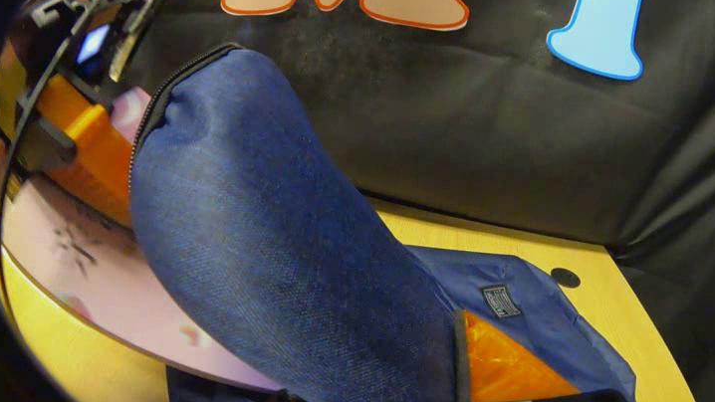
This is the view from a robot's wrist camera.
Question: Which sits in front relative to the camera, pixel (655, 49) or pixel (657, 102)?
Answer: Pixel (655, 49)

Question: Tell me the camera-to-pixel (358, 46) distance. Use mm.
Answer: ~406 mm

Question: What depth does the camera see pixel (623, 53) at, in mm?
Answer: ~300 mm

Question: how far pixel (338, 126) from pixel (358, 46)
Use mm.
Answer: ~144 mm

